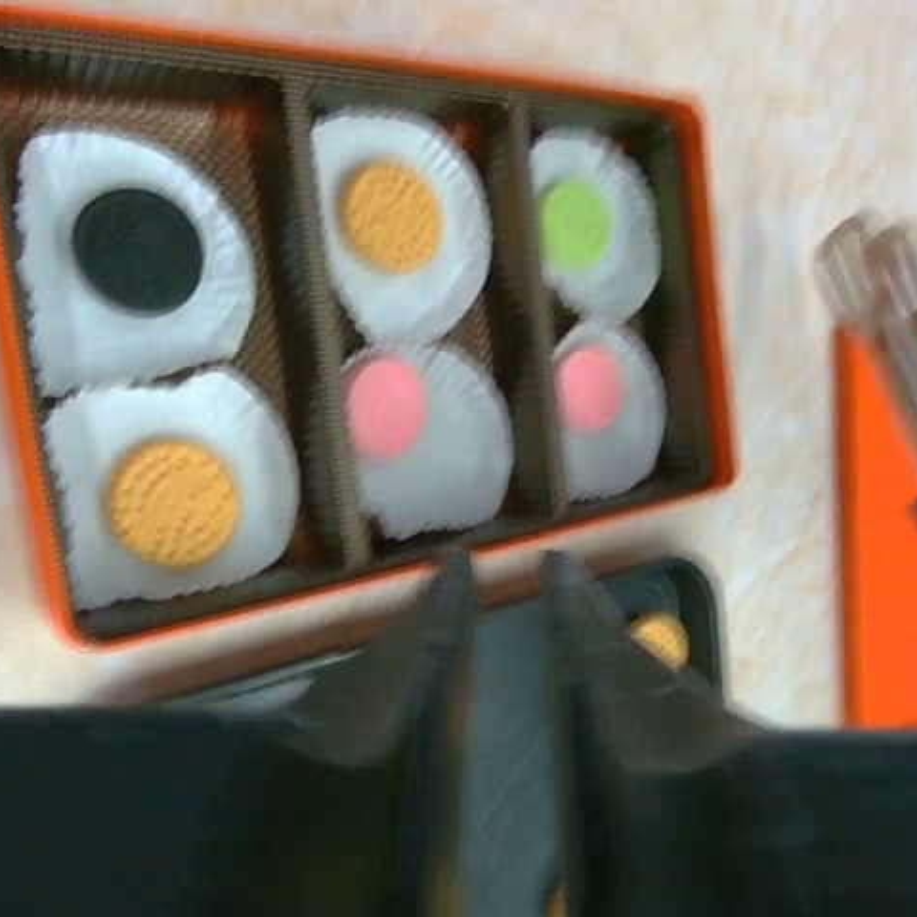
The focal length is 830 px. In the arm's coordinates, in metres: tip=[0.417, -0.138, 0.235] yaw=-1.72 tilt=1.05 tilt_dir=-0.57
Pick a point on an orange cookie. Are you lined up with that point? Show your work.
Orange cookie: at (169, 495)
Going straight down, the gripper lands at: (200, 528)
Gap right in the image ≈ -0.011 m
Gap up in the image ≈ 0.013 m
Image right, in the arm's axes = (cos(yaw), sin(yaw)) = (cos(-1.72), sin(-1.72)) = (-0.149, -0.989)
Image up, in the arm's axes = (-sin(yaw), cos(yaw)) = (0.989, -0.149)
Move = gap right × image right + gap up × image up = -0.011 × (-0.149, -0.989) + 0.013 × (0.989, -0.149) = (0.014, 0.009) m
Goal = tip + move = (0.417, -0.138) + (0.014, 0.009) = (0.431, -0.129) m
Length of the move = √(0.014² + 0.009²) = 0.017 m
Lined up (within 0.02 m)? 0.017 < 0.02, so yes
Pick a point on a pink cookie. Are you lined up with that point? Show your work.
Pink cookie: at (383, 381)
Going straight down, the gripper lands at: (200, 528)
Gap right in the image ≈ 0.074 m
Gap up in the image ≈ 0.063 m
Image right, in the arm's axes = (cos(yaw), sin(yaw)) = (cos(-1.72), sin(-1.72)) = (-0.149, -0.989)
Image up, in the arm's axes = (-sin(yaw), cos(yaw)) = (0.989, -0.149)
Move = gap right × image right + gap up × image up = 0.074 × (-0.149, -0.989) + 0.063 × (0.989, -0.149) = (0.051, -0.083) m
Goal = tip + move = (0.417, -0.138) + (0.051, -0.083) = (0.468, -0.221) m
Length of the move = √(0.051² + (-0.083)²) = 0.097 m
Lined up (within 0.02 m)? 0.097 ≥ 0.02, so no
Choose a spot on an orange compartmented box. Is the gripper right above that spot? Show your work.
Orange compartmented box: at (354, 277)
Going straight down, the gripper lands at: (200, 528)
Gap right in the image ≈ 0.064 m
Gap up in the image ≈ 0.108 m
Image right, in the arm's axes = (cos(yaw), sin(yaw)) = (cos(-1.72), sin(-1.72)) = (-0.149, -0.989)
Image up, in the arm's axes = (-sin(yaw), cos(yaw)) = (0.989, -0.149)
Move = gap right × image right + gap up × image up = 0.064 × (-0.149, -0.989) + 0.108 × (0.989, -0.149) = (0.097, -0.079) m
Goal = tip + move = (0.417, -0.138) + (0.097, -0.079) = (0.514, -0.217) m
Length of the move = √(0.097² + (-0.079)²) = 0.125 m
Lined up (within 0.02 m)? 0.125 ≥ 0.02, so no
